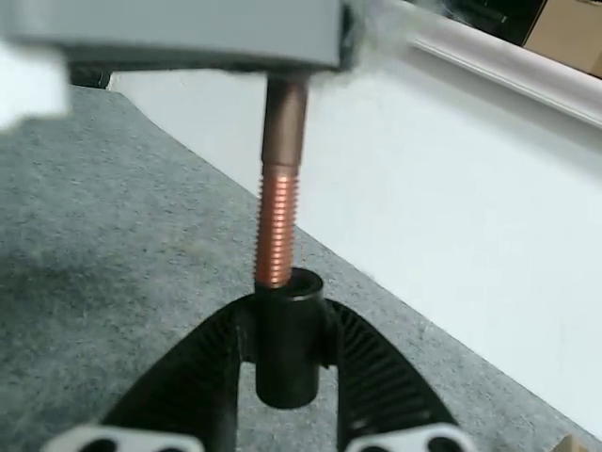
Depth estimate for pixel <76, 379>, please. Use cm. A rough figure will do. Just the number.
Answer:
21
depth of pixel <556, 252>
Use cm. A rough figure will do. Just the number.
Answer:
39
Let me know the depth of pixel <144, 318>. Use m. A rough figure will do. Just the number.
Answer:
0.27
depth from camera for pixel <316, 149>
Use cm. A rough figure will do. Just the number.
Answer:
50
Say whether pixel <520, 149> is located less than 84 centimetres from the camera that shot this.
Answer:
Yes.
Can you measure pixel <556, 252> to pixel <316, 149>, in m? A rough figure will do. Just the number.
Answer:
0.27
